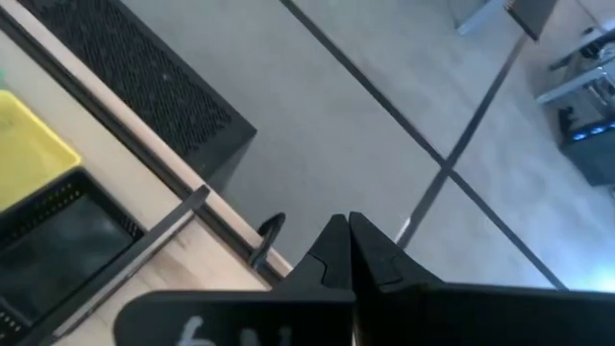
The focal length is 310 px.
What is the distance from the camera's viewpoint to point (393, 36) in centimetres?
217.2

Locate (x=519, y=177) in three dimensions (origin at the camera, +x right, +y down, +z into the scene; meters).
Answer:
(1.507, 0.021, 2.237)

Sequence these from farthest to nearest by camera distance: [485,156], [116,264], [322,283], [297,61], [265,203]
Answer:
[485,156] → [297,61] → [265,203] → [116,264] → [322,283]

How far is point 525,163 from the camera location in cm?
231.5

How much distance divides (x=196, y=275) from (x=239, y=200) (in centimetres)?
94.1

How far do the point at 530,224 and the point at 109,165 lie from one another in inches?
98.29

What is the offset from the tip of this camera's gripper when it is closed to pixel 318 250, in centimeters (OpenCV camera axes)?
(-0.9, 0.0, -3.4)

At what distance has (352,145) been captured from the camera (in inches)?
67.74

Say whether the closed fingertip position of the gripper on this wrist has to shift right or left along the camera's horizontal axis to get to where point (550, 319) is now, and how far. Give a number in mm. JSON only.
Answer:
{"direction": "right", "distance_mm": 17}

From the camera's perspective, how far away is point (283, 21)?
1804 millimetres

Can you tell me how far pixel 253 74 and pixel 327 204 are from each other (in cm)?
77.0

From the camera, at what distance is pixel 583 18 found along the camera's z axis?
144.32 inches

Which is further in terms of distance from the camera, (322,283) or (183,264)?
(183,264)

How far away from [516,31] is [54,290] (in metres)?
3.745

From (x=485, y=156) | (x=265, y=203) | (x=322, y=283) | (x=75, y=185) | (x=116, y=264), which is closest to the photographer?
(x=322, y=283)

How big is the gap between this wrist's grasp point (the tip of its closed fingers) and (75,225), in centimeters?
38.5

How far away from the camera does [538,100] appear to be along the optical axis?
8.838 ft

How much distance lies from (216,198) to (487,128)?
7.632 ft

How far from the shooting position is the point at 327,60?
6.056ft

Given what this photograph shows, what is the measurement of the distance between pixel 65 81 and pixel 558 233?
9.303ft

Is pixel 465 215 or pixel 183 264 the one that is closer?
pixel 183 264

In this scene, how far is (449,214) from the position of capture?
1850mm

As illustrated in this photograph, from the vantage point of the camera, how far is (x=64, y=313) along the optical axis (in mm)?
250

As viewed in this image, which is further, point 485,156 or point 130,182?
point 485,156

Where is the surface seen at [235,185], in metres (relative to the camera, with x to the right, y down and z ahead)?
(-0.343, 0.052, 1.390)

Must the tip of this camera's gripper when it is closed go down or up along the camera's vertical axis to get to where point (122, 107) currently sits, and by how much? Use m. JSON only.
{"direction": "up", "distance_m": 0.122}

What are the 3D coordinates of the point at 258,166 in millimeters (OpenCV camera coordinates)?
(-256, -36, 1459)
